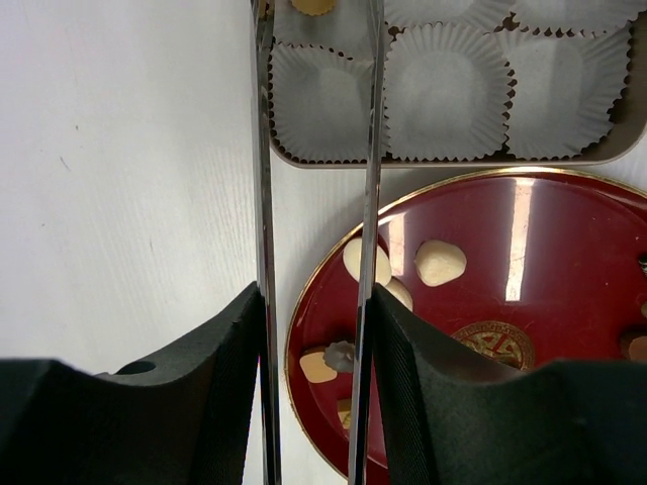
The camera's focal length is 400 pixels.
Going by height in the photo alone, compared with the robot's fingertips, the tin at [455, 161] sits higher.
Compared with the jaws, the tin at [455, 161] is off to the right.
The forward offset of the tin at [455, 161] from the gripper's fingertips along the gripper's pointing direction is 10 centimeters.
